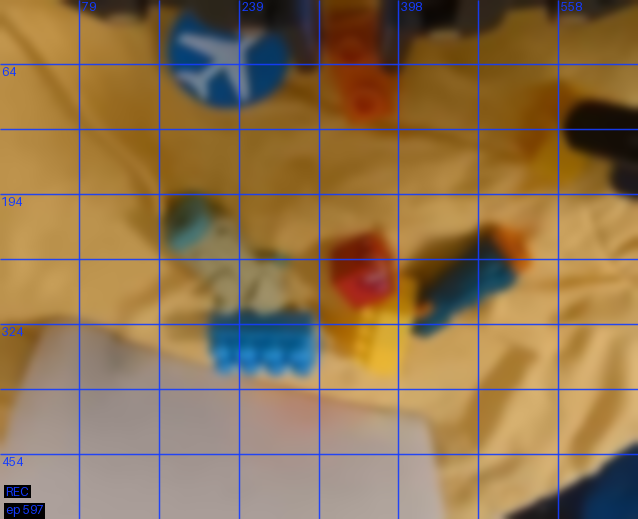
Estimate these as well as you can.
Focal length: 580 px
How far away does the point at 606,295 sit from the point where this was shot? 265 mm.
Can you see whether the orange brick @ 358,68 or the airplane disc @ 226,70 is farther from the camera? The airplane disc.
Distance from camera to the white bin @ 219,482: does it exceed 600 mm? No.
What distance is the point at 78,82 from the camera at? 183 mm.
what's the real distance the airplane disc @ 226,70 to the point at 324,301 126 mm.
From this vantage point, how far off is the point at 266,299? 247 mm.
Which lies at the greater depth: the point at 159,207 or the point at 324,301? The point at 324,301.
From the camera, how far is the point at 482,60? 179 mm.
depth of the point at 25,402 247 mm.
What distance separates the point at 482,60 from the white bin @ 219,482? 219 mm.
